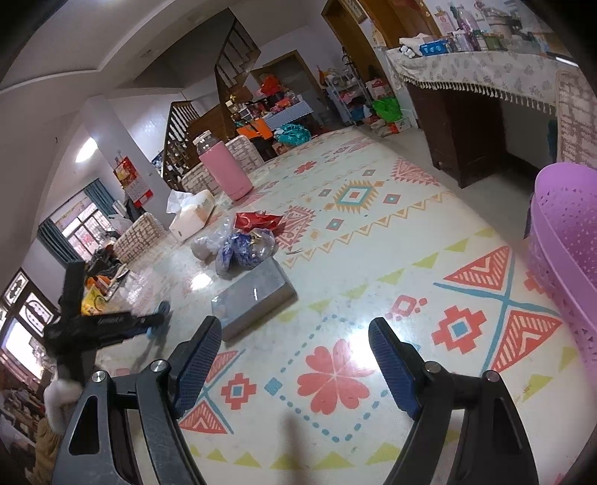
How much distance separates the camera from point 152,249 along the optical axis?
756mm

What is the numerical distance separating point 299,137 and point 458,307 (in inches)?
100.49

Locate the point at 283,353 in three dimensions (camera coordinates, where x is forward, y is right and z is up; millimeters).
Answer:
(168, -9, -75)

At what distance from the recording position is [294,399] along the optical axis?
13.4cm

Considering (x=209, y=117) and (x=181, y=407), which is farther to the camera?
(x=209, y=117)

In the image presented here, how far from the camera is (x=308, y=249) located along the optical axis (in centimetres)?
24.8

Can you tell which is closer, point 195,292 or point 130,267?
point 195,292

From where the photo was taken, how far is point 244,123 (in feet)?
8.043

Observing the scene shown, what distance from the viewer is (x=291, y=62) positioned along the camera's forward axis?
3394mm

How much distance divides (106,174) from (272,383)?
758.1 cm

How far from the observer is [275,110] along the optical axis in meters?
2.554

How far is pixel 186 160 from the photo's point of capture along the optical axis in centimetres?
362.8

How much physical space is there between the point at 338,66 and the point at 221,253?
4278 millimetres

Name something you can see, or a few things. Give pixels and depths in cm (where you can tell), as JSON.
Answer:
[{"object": "grey box", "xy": [252, 294], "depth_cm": 21.3}, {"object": "red wrapper", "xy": [258, 220], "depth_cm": 33.1}, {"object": "cloth-covered sideboard", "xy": [477, 71]}, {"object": "purple basket", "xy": [567, 238]}]

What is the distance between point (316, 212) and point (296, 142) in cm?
234.8

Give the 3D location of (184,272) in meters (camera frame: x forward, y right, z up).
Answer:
(0.393, -0.205, -0.029)

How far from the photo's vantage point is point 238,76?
3.428 meters

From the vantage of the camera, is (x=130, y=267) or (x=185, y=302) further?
(x=130, y=267)
